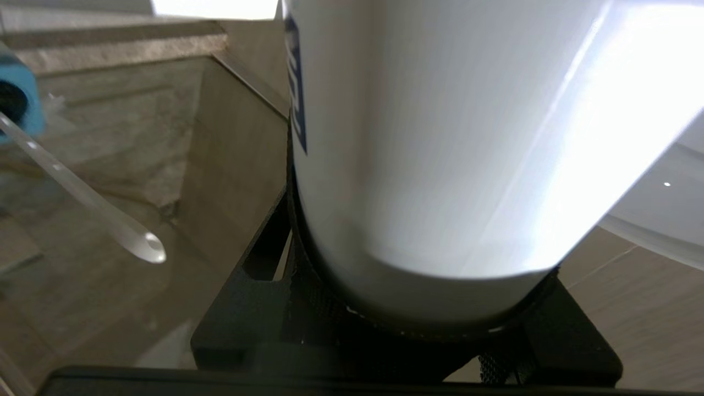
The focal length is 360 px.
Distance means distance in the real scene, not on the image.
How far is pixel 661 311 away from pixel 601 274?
90 mm

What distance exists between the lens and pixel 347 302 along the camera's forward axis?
0.247ft

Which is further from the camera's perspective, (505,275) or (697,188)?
(697,188)

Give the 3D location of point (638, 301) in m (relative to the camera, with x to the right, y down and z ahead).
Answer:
(0.433, 0.154, 0.523)

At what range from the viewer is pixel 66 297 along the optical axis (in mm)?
363

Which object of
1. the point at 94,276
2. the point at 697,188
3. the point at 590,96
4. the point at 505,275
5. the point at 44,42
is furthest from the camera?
the point at 44,42

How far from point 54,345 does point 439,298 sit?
419mm

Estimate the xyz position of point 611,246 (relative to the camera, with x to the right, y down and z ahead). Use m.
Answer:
(0.391, 0.070, 0.522)

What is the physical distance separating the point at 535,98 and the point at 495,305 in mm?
45

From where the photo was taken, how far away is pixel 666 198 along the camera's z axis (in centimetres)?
20.2

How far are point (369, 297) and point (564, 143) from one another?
0.044m

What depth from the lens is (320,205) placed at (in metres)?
0.065

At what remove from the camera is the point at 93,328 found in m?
0.359

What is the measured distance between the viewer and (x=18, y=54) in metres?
0.496

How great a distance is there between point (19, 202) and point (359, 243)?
20.24 inches

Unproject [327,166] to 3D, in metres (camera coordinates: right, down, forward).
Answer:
(-0.004, -0.005, 0.059)

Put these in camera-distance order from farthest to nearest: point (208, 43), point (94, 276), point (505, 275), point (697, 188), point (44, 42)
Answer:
point (208, 43), point (44, 42), point (94, 276), point (697, 188), point (505, 275)

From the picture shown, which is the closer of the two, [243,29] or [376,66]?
[376,66]

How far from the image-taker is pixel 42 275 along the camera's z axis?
1.198 feet

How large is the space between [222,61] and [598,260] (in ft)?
2.607

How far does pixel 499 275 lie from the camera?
0.064m

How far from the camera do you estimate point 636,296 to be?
0.522 metres

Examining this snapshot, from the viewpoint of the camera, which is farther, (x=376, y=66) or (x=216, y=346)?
(x=216, y=346)
